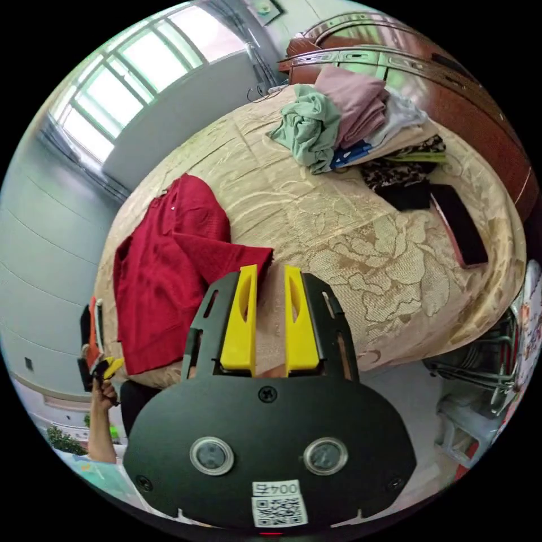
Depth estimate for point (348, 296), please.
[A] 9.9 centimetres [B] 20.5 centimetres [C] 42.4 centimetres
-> B
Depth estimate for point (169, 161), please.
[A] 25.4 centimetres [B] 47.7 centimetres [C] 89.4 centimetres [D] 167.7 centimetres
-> C
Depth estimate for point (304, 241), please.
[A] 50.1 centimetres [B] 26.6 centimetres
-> B
